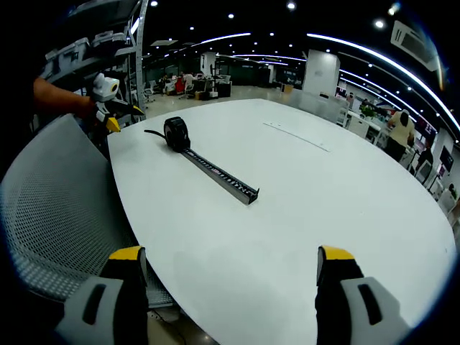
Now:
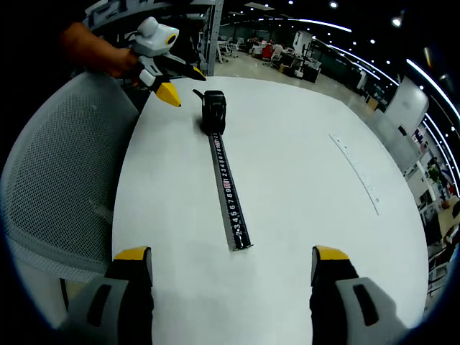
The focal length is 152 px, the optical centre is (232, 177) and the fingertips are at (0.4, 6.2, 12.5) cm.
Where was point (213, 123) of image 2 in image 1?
[181, 141]
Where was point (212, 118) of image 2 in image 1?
[179, 136]
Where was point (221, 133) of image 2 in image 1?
[189, 147]
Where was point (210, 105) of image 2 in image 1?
[175, 127]
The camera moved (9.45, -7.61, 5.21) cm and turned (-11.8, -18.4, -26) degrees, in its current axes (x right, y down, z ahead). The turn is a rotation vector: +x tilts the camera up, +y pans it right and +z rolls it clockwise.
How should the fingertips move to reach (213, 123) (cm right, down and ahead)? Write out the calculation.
Same point in image 1: (181, 141)
Lens distortion: small
With the camera's turn undone = (181, 141) rotated by (11.8, 18.4, 26) degrees = (257, 99)
Disparity in x = 257 - 213 = 44 px
Pixels from centre = 257 - 232 = 25 px
Depth = (focal length * move right - pixels from centre * move ahead) / disparity = (152 * 9.45 - 25 * 5.21) / 44 = (1436.4 - 130.25) / 44 = 1306.15 / 44 = 29.7 cm
Right of the camera ~ -3.8 cm
Down from the camera ~ -11.2 cm
Offset = (right, down, depth) - fingertips = (-3.8, -11.2, 29.7) - (0.4, 6.2, 12.5) = (-4.2, -17.4, 17.2) cm
Between the fingers? no
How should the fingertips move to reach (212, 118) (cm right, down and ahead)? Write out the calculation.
Same point in image 1: (179, 136)
Lens distortion: small
With the camera's turn undone = (179, 136) rotated by (11.8, 18.4, 26) degrees = (257, 93)
Disparity in x = 257 - 212 = 45 px
Pixels from centre = 257 - 232 = 25 px
Depth = (focal length * move right - pixels from centre * move ahead) / disparity = (152 * 9.45 - 25 * 5.21) / 45 = (1436.4 - 130.25) / 45 = 1306.15 / 45 = 29.0 cm
Right of the camera ~ -4.0 cm
Down from the camera ~ -12.1 cm
Offset = (right, down, depth) - fingertips = (-4.0, -12.1, 29.0) - (0.4, 6.2, 12.5) = (-4.4, -18.3, 16.5) cm
Between the fingers? no
